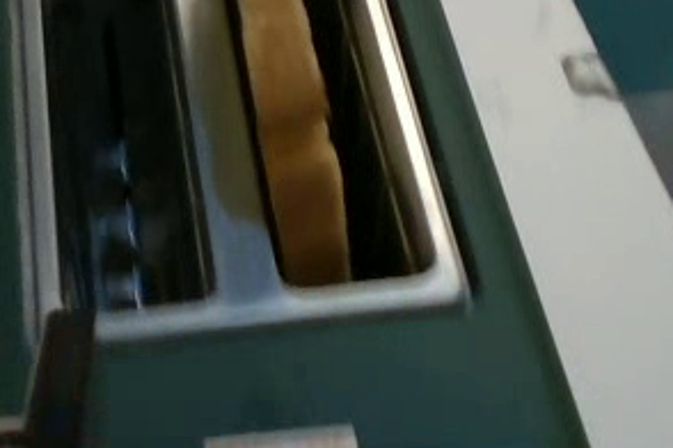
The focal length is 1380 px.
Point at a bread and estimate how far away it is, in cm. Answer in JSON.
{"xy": [280, 74], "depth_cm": 28.8}
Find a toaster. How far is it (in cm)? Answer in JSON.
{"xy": [513, 405], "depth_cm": 28.4}
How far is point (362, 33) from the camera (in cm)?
36.0
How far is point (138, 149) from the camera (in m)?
0.440
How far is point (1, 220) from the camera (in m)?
0.323
